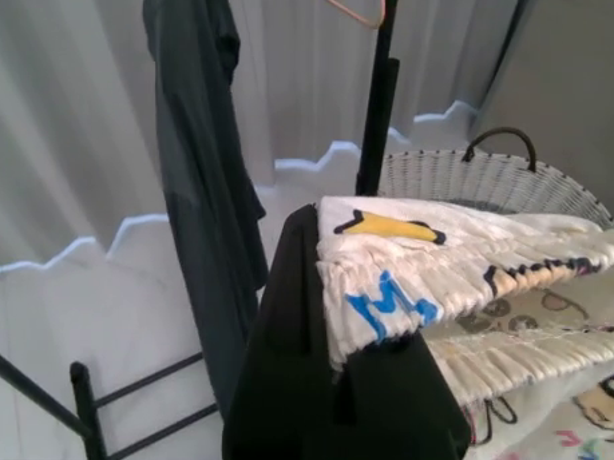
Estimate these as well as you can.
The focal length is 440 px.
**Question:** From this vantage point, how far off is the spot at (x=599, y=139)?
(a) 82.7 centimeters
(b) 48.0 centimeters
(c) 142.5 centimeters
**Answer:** c

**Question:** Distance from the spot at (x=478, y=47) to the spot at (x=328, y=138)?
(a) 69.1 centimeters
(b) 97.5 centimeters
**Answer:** a

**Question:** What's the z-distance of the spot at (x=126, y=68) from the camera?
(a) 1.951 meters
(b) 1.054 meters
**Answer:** b

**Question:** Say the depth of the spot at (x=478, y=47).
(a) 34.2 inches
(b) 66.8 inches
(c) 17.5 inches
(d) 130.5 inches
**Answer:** b

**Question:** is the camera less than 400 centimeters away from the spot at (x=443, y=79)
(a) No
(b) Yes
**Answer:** b

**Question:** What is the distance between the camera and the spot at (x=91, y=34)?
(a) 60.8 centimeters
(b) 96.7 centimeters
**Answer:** b

